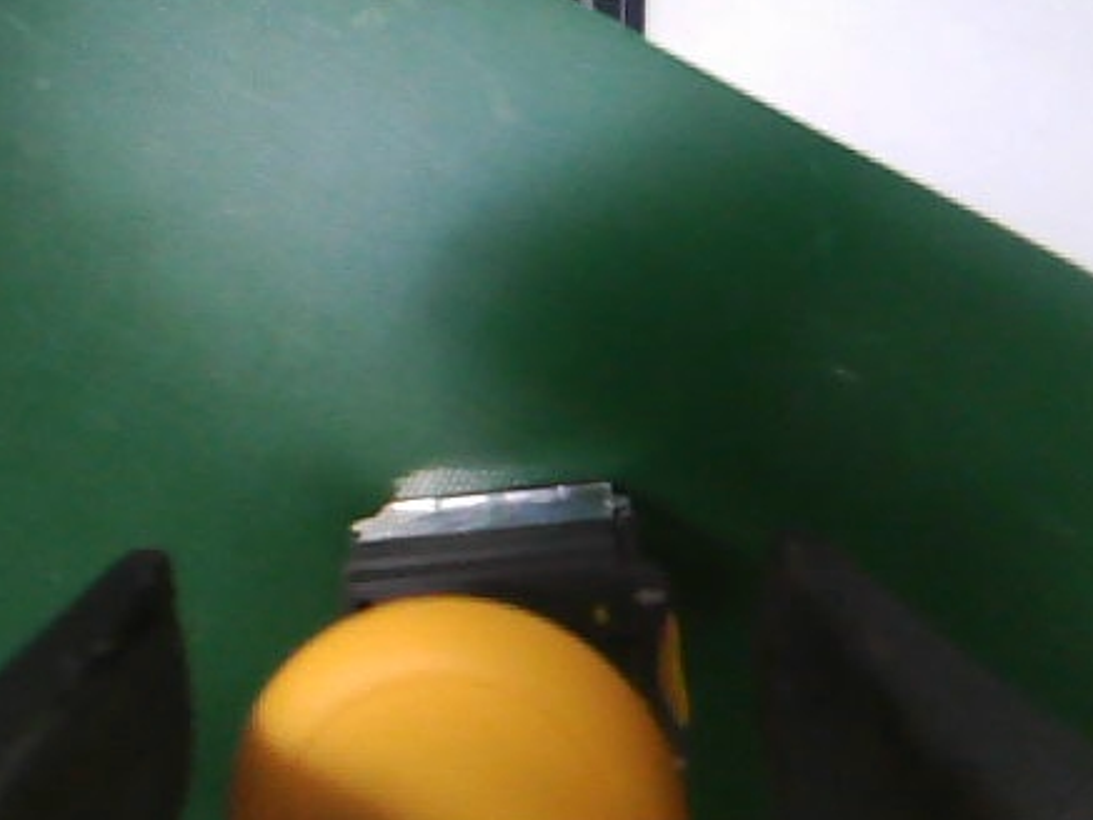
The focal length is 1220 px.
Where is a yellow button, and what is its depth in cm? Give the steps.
Pixel: (451, 768)
Endpoints: (238, 763), (674, 763)
Span in pixels = 674 - 238 = 436 px
Physical span: about 3.8 cm
Depth = focal length * physical span / span in pixels = 1220 * 3.8 / 436 = 10.6 cm
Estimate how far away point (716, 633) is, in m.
0.166
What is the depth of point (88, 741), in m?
0.089
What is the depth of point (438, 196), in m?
0.167
